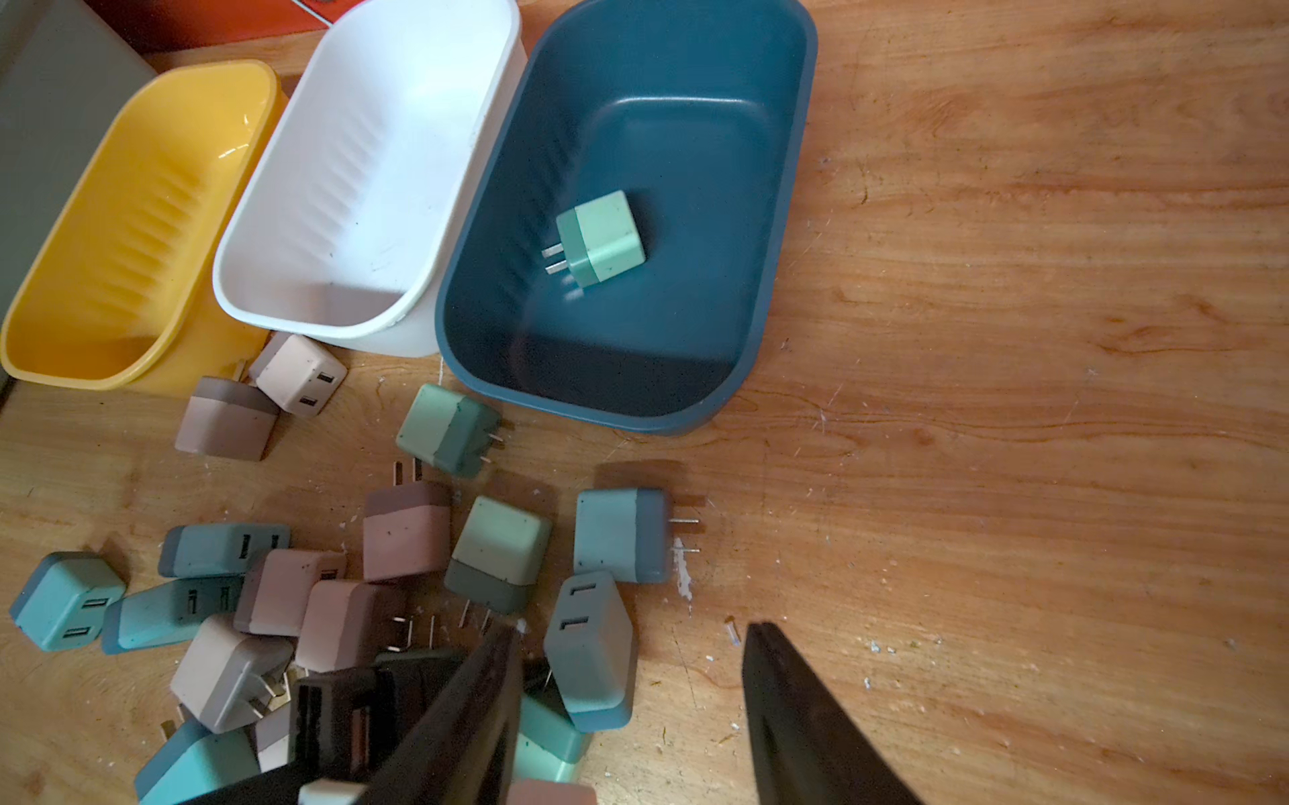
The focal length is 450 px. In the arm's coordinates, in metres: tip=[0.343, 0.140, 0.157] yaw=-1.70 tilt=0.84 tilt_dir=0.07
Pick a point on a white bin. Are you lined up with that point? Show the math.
White bin: pixel (346, 222)
Going straight down, the gripper lands at: (693, 604)
Error right in the picture ≈ -0.262 m
Error up in the picture ≈ 0.251 m
Picture right, in the arm's axes = (cos(yaw), sin(yaw)) = (cos(-1.70), sin(-1.70)) = (-0.129, -0.992)
Picture up, in the arm's axes = (-sin(yaw), cos(yaw)) = (0.992, -0.129)
Move = error right × picture right + error up × picture up = -0.262 × (-0.129, -0.992) + 0.251 × (0.992, -0.129) = (0.283, 0.228) m
New position = tip + move = (0.343, 0.140) + (0.283, 0.228) = (0.626, 0.368) m
Length of the move = √(0.283² + 0.228²) = 0.363 m
Lined up (within 0.02 m)? 0.363 ≥ 0.02, so no
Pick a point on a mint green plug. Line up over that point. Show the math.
Mint green plug: pixel (601, 247)
Going straight down, the gripper lands at: (693, 604)
Error right in the picture ≈ -0.044 m
Error up in the picture ≈ 0.182 m
Picture right, in the arm's axes = (cos(yaw), sin(yaw)) = (cos(-1.70), sin(-1.70)) = (-0.129, -0.992)
Picture up, in the arm's axes = (-sin(yaw), cos(yaw)) = (0.992, -0.129)
Move = error right × picture right + error up × picture up = -0.044 × (-0.129, -0.992) + 0.182 × (0.992, -0.129) = (0.186, 0.020) m
New position = tip + move = (0.343, 0.140) + (0.186, 0.020) = (0.529, 0.160) m
Length of the move = √(0.186² + 0.020²) = 0.187 m
Lined up before the move (within 0.02 m)? 0.187 ≥ 0.02, so no
